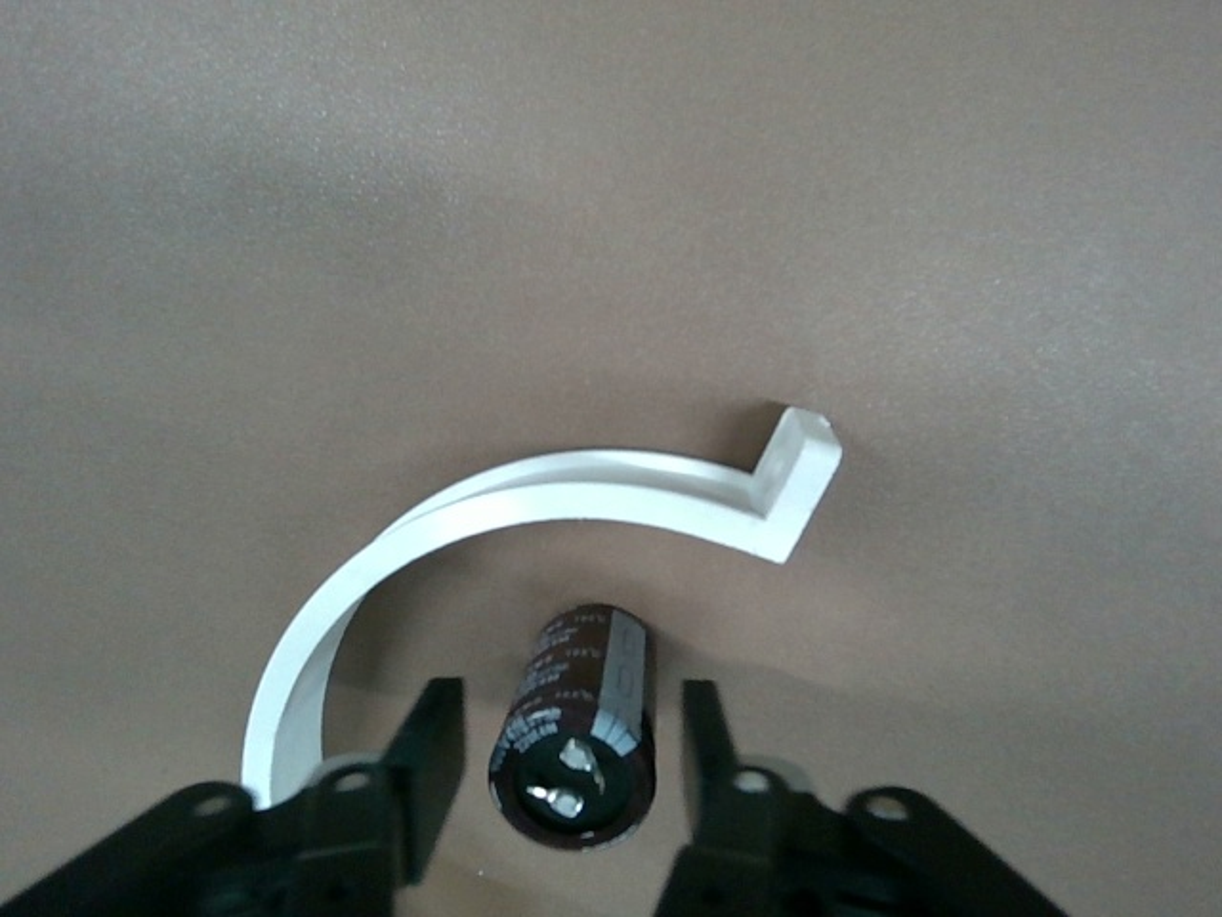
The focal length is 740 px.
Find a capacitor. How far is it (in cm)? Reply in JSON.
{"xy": [575, 717], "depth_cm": 12.3}
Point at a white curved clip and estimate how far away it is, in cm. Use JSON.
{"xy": [516, 516], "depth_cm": 13.6}
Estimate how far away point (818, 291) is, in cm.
14.7
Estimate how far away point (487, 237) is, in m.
0.149
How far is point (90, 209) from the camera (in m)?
0.153
